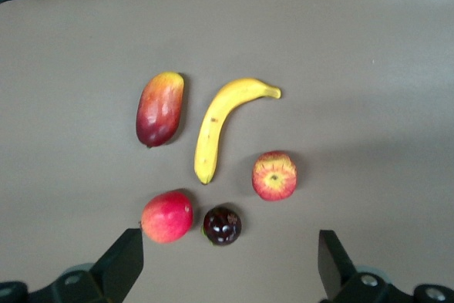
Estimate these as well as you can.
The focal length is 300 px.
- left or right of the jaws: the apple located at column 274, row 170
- right
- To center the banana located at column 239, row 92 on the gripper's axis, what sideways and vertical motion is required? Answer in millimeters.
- left by 5 millimeters and up by 97 millimeters
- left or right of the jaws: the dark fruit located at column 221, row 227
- left
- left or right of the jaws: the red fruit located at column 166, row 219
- left
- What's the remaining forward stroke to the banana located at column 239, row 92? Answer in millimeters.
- 300 millimeters
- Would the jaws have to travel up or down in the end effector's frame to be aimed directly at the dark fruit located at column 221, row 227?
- down
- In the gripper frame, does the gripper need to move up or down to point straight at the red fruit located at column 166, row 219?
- down
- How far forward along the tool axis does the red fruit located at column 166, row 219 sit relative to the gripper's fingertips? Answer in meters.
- 0.270 meters
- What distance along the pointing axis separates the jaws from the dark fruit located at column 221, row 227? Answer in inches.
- 11.0 inches
